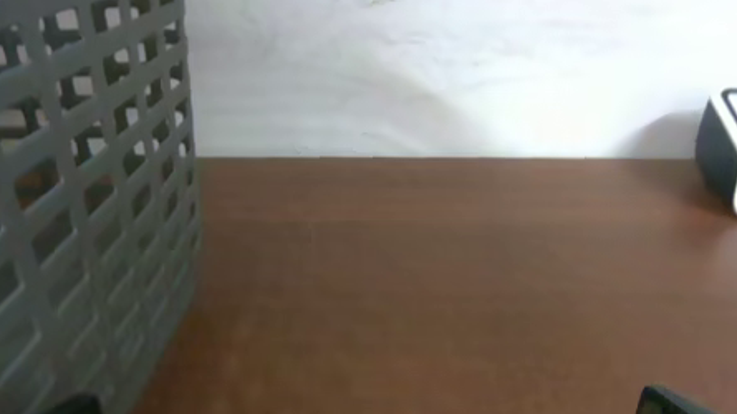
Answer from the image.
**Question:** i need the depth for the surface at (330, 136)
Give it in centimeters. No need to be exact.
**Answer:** Roughly 64 cm.

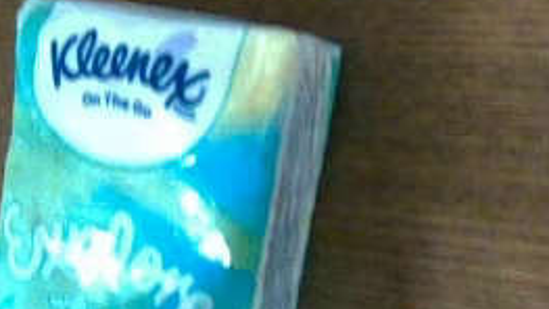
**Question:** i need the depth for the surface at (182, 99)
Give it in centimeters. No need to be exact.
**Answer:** Roughly 10 cm.

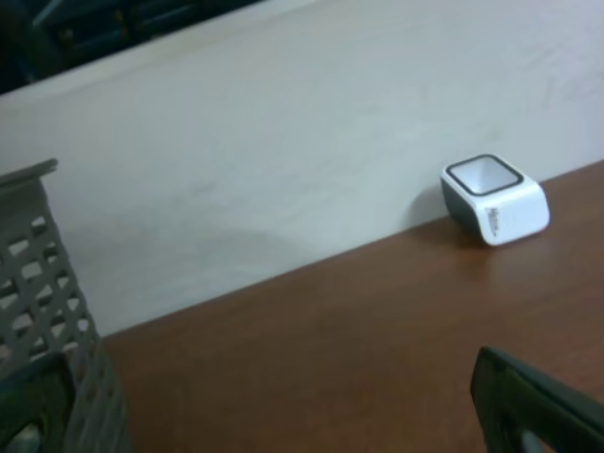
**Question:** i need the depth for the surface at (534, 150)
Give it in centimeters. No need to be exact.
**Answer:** Roughly 67 cm.

